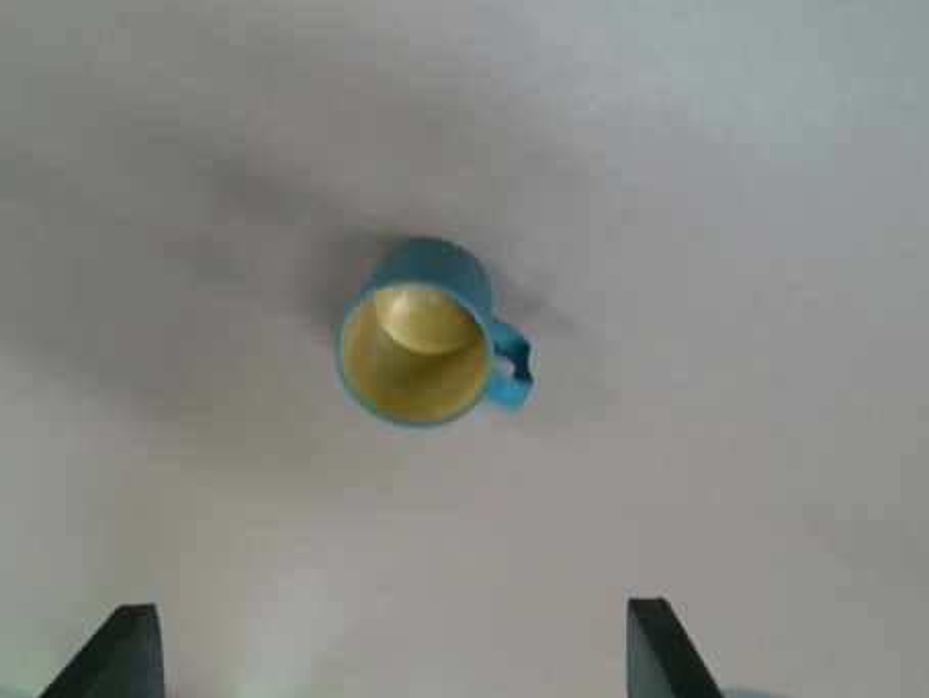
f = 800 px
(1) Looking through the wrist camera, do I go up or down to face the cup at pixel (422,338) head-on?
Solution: Direction: up.
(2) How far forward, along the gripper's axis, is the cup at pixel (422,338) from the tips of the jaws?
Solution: The cup at pixel (422,338): 32.6 cm.
